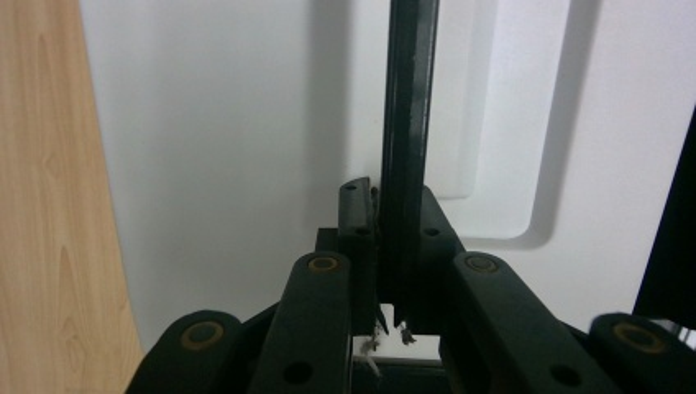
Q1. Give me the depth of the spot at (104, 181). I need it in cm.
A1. approx. 30.9 centimetres

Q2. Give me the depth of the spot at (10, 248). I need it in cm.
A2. approx. 32.6 centimetres

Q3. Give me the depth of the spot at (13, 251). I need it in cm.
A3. approx. 32.7 centimetres

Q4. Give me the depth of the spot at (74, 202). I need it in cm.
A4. approx. 31.4 centimetres

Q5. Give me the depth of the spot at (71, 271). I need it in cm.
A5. approx. 33.1 centimetres

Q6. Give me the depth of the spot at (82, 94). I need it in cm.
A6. approx. 28.9 centimetres

